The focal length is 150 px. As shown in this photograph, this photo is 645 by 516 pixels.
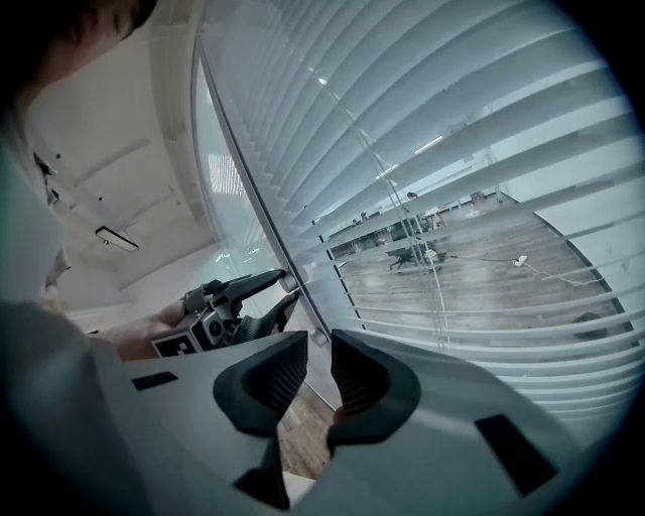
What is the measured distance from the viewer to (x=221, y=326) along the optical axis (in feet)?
0.495

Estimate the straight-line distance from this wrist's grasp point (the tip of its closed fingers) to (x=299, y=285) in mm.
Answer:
107

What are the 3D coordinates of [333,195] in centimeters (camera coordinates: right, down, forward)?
(1.2, -5.7, 13.6)

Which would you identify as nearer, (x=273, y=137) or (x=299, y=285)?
(x=273, y=137)

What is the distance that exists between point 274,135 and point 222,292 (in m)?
0.209

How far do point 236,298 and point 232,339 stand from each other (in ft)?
0.168

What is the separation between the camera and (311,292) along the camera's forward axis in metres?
0.207

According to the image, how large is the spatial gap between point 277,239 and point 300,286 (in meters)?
0.074

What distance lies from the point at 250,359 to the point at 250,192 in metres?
0.217

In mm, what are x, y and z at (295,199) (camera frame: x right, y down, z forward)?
(-30, -68, 175)

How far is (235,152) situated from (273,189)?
0.103 metres

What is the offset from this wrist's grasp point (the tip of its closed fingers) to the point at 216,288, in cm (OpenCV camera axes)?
(-14.8, -0.3, 9.0)

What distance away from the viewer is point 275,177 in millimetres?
185

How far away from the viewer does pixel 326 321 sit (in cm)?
21.0

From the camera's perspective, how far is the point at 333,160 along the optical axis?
117 millimetres

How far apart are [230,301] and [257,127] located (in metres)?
0.239

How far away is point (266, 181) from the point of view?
19.8 centimetres

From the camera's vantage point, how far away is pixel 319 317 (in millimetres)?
213

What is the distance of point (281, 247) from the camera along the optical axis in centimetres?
21.0

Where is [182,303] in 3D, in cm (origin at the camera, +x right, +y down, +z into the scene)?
(-18.3, 6.5, 15.6)

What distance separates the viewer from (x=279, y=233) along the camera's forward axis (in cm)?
20.5
